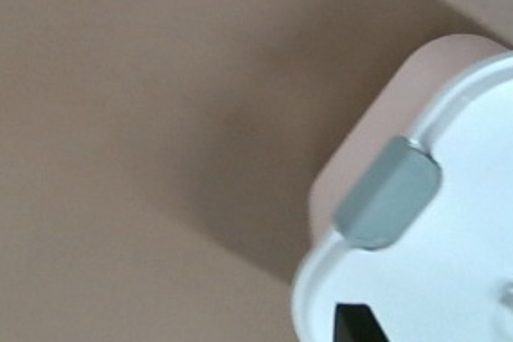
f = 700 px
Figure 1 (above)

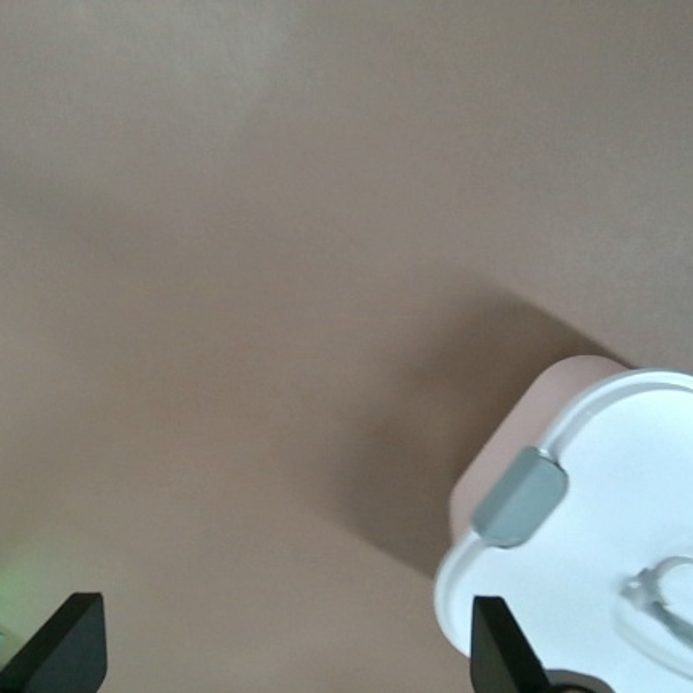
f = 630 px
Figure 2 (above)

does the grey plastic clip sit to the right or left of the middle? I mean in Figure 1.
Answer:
right
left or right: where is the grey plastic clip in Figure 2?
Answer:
right
